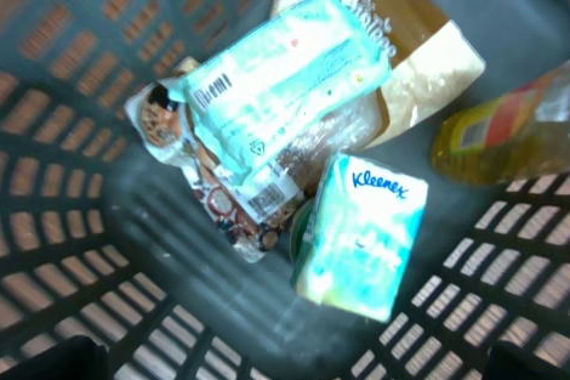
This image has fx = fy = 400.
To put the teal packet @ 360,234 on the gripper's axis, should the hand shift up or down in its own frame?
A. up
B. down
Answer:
B.
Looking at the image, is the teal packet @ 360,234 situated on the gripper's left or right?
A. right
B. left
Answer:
A.
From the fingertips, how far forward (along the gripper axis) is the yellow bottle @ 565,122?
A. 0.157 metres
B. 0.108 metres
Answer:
B.
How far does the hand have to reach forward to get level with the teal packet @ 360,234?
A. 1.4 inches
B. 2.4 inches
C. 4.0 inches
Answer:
C.
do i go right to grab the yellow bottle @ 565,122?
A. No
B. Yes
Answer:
B.
